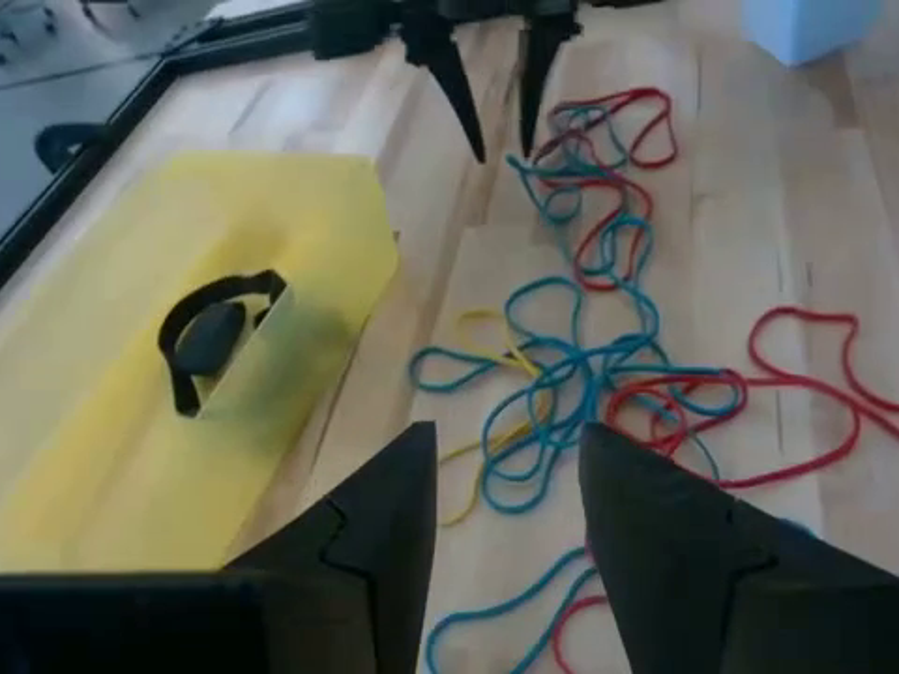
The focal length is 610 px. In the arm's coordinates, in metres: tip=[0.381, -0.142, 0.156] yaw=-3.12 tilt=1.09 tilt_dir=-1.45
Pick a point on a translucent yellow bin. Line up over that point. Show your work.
Translucent yellow bin: at (44, 459)
Going straight down, the gripper lands at: (566, 663)
Error right in the image ≈ -0.297 m
Error up in the image ≈ 0.130 m
Image right, in the arm's axes = (cos(yaw), sin(yaw)) = (cos(-3.12), sin(-3.12)) = (-1.000, -0.022)
Image up, in the arm's axes = (-sin(yaw), cos(yaw)) = (0.022, -1.000)
Move = error right * image right + error up * image up = -0.297 * (-1.000, -0.022) + 0.130 * (0.022, -1.000) = (0.300, -0.123) m
New position = tip + move = (0.381, -0.142) + (0.300, -0.123) = (0.681, -0.265) m
Length of the move = sqrt(0.300^2 + (-0.123)^2) = 0.324 m
Lined up to begin with (within 0.02 m)? 0.324 >= 0.02, so no
